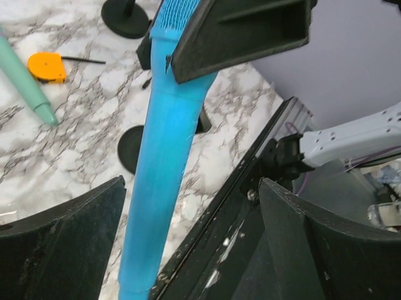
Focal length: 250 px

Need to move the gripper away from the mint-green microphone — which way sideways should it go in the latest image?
Right
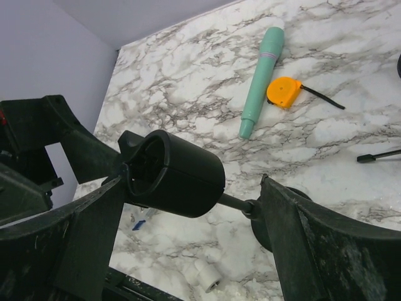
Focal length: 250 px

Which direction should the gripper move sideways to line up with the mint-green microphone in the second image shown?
Right
